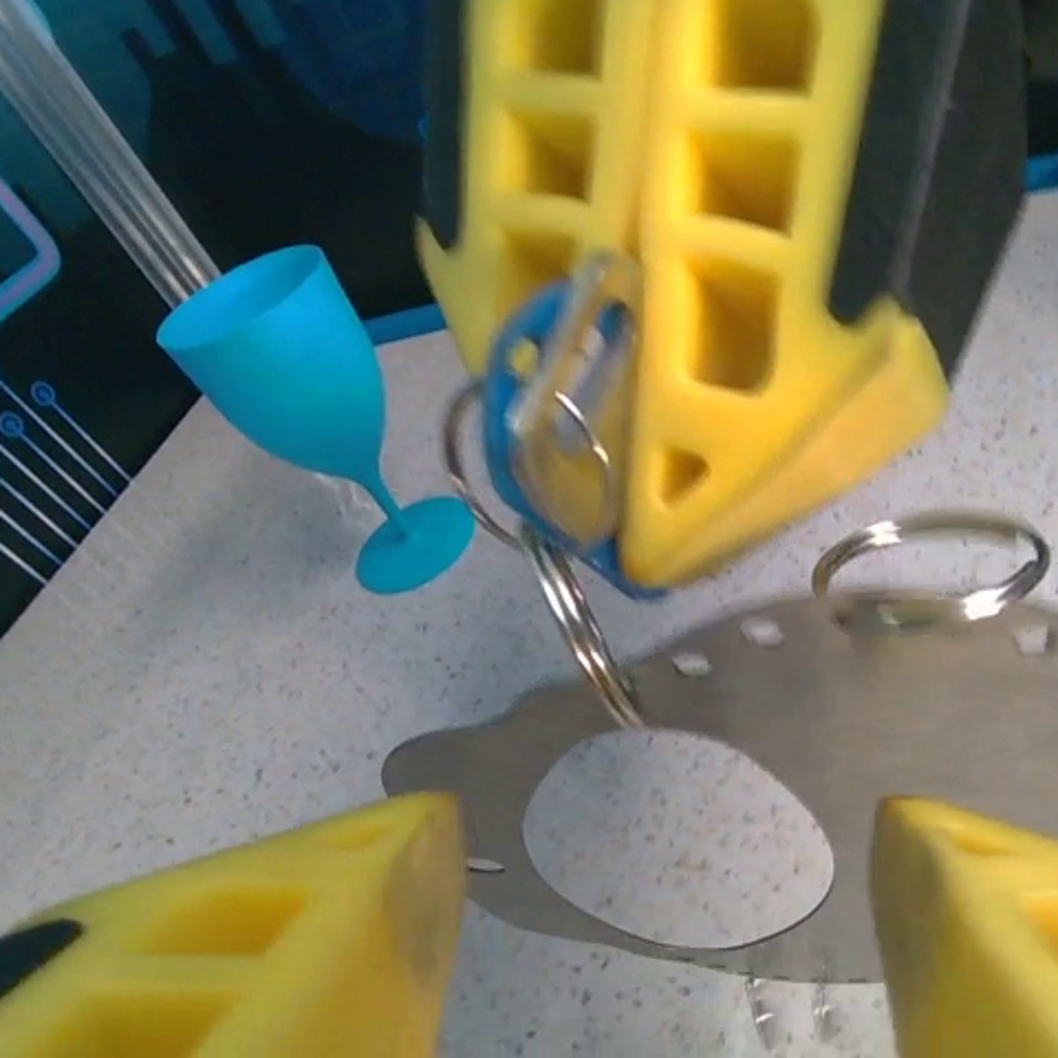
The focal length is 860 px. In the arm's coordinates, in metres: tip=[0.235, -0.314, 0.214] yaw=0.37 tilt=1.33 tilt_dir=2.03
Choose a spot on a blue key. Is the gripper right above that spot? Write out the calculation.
Blue key: at (541, 430)
Where the gripper would land: below the picture
Error right in the picture ≈ 0.000 m
Error up in the picture ≈ 0.023 m
Picture right, in the arm's axes = (cos(yaw), sin(yaw)) = (cos(0.37), sin(0.37)) = (0.932, 0.362)
Picture up, in the arm's axes = (-sin(yaw), cos(yaw)) = (-0.362, 0.932)
Move = error right × picture right + error up × picture up = 0.000 × (0.932, 0.362) + 0.023 × (-0.362, 0.932) = (-0.008, 0.021) m
Target = tip + move = (0.235, -0.314) + (-0.008, 0.021) = (0.227, -0.293) m
Length of the move = √((-0.008)² + 0.021²) = 0.022 m
Lined up (within 0.02 m)? 0.022 ≥ 0.02, so no
